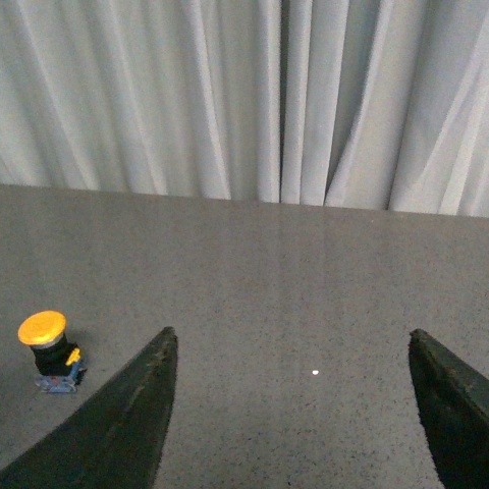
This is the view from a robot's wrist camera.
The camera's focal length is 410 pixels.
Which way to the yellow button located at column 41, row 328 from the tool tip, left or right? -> left
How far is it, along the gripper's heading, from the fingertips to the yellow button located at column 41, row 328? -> 7.2in in the pointing direction.
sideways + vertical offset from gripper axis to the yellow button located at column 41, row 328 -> Go 7.6in left and 6.2in down.
